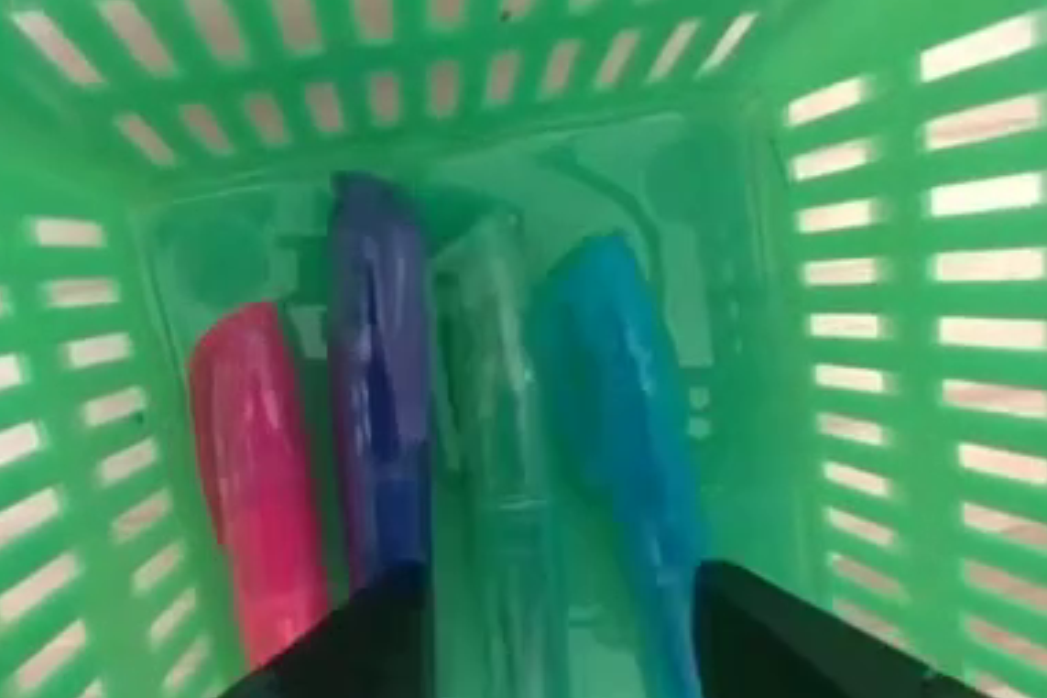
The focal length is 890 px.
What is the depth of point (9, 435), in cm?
8.8
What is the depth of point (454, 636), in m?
0.131
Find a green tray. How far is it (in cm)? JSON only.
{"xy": [20, 138], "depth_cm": 9.1}
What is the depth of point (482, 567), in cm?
12.6
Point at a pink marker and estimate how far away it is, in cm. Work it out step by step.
Position in the image: (251, 446)
Endpoints: (203, 493), (309, 476)
Size in pixels = √((309 - 203)² + (493 - 476)²) = 107 px
Actual size ≈ 1.5 cm
Distance = focal length · actual size / size in pixels = 890 · 1.5 / 107 = 12.5 cm
